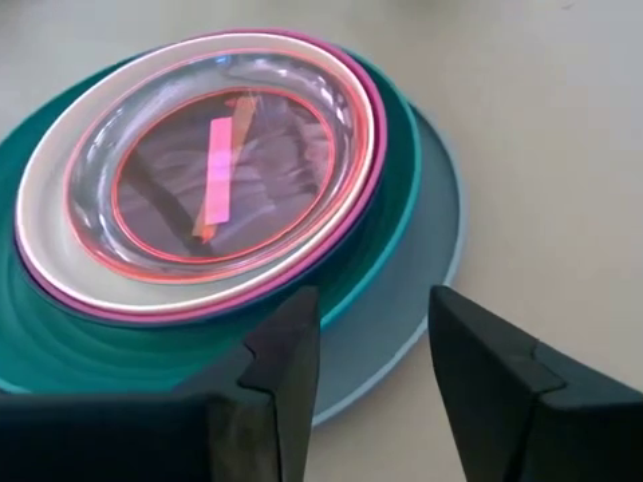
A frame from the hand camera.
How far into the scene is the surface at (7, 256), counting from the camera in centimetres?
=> Close to 22.8 cm.
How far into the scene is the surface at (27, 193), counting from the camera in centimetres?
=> Close to 22.4 cm.
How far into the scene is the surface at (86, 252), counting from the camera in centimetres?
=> Close to 20.2 cm.
